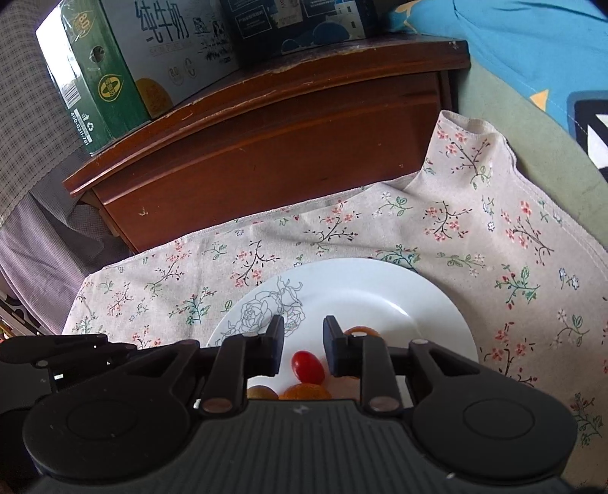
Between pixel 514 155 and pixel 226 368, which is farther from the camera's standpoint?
pixel 514 155

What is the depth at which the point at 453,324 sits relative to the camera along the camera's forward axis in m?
0.173

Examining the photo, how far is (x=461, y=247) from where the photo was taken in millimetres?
228

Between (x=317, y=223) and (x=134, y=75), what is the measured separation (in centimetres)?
25.2

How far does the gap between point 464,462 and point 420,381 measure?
35 mm

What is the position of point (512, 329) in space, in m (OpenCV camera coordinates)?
(0.160, 0.056, 0.163)

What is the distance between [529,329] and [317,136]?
25.9 cm

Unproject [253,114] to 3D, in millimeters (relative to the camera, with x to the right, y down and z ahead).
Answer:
(-44, -135, 246)

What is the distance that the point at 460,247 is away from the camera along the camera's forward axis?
0.229 meters

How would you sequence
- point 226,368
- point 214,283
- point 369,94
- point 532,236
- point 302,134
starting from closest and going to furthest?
1. point 226,368
2. point 532,236
3. point 369,94
4. point 302,134
5. point 214,283

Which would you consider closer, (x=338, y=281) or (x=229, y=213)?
(x=338, y=281)

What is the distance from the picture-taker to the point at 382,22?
33.4 centimetres

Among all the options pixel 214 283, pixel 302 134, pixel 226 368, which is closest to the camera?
pixel 226 368

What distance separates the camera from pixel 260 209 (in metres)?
0.331

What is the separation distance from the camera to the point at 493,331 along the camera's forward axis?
169mm

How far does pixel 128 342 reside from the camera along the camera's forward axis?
270mm

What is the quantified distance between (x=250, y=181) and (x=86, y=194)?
43.7 cm

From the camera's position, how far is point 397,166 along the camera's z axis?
0.290m

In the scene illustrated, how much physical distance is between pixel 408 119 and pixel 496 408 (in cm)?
27.6

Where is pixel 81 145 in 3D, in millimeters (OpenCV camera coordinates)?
(-510, -255, 477)

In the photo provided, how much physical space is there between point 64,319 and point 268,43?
0.737 metres

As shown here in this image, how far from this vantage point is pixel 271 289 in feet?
0.810

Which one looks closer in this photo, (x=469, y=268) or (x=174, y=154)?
(x=469, y=268)
